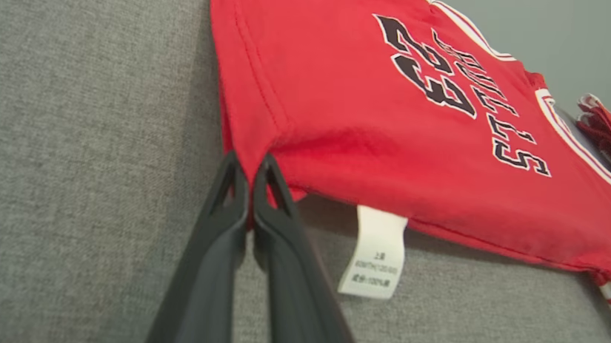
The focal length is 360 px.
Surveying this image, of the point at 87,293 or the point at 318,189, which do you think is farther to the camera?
the point at 318,189

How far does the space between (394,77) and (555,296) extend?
0.157 m

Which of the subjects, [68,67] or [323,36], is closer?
[68,67]

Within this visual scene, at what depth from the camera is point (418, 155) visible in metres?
0.193

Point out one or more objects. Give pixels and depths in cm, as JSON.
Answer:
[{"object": "garment", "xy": [357, 103], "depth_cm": 18.5}]

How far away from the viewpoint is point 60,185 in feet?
0.326

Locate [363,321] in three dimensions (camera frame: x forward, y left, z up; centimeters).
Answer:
(14.7, -2.1, -5.6)

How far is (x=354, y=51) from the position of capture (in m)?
0.227

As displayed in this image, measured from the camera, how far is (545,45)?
0.902 meters

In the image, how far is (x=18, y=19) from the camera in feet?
0.369

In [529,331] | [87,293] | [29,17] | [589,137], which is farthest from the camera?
[589,137]

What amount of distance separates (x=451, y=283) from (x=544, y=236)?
0.078 meters

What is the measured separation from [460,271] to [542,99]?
0.329m

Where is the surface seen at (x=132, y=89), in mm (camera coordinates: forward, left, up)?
(128, 66, 32)

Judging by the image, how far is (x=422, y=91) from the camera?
0.256 m

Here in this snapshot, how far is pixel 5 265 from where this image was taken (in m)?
0.084

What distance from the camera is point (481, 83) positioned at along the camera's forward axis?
13.76 inches

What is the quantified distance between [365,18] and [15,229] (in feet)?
0.861
